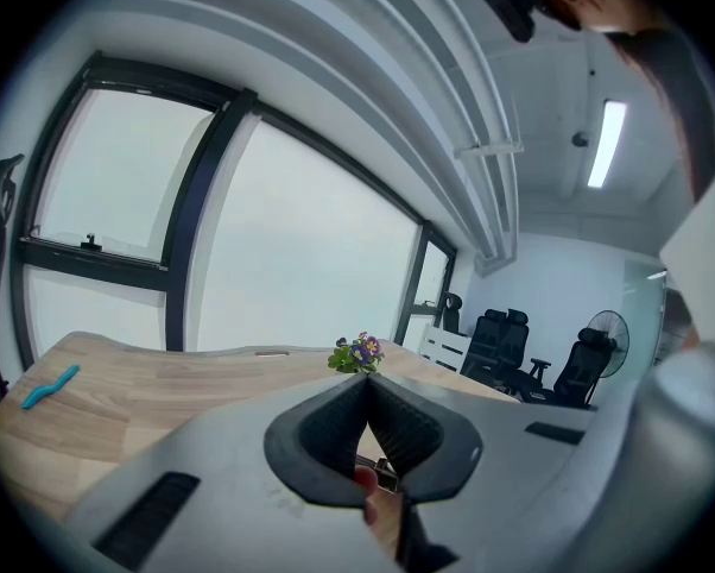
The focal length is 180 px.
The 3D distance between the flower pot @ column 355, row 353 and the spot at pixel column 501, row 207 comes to 372.8 centimetres.
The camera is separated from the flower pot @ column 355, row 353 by 45.2 centimetres.
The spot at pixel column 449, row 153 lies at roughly 95.4 centimetres from the camera.
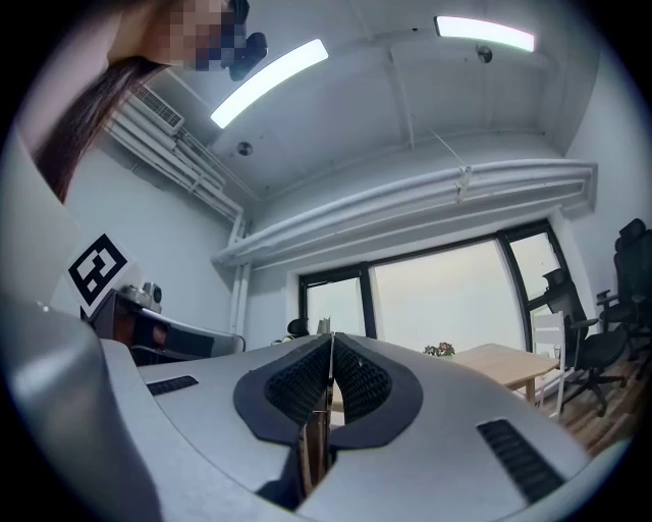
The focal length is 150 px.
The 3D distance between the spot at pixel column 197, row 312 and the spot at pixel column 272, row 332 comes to 108.7 centimetres.
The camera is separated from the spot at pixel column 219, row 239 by 216.4 centimetres.
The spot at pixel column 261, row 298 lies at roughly 199.0 centimetres from the camera.
